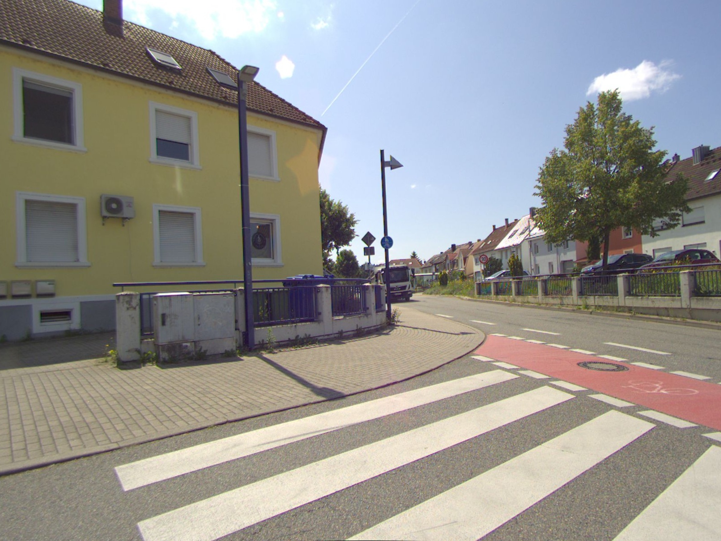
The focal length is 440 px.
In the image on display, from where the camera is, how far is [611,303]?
16967 millimetres

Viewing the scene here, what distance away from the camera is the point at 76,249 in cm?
1213

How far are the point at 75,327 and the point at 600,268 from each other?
69.1 feet

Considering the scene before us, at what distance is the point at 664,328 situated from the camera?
1191 cm

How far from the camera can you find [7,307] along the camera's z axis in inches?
434

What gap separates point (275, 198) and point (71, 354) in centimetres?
944

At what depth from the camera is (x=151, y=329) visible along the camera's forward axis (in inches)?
316

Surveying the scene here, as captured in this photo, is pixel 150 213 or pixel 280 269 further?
pixel 280 269

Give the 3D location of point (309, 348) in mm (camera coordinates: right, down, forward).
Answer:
(-1027, 1511, 8954)

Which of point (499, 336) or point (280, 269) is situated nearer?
point (499, 336)

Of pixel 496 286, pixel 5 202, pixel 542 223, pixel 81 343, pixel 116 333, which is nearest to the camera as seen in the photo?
pixel 116 333

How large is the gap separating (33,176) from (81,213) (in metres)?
1.33

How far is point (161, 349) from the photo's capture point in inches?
306

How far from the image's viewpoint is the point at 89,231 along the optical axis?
486 inches

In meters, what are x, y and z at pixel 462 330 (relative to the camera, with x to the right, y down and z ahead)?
(2.73, 1.54, 11.81)

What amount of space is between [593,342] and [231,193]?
38.8 ft

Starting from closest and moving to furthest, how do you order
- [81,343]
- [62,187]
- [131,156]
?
1. [81,343]
2. [62,187]
3. [131,156]

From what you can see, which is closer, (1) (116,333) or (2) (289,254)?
(1) (116,333)

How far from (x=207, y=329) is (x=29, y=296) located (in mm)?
6249

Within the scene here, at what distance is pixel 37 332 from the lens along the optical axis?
11.4 metres

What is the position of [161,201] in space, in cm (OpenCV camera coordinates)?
(-608, -202, 1369)

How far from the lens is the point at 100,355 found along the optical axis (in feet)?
26.0

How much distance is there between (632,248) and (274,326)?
149ft
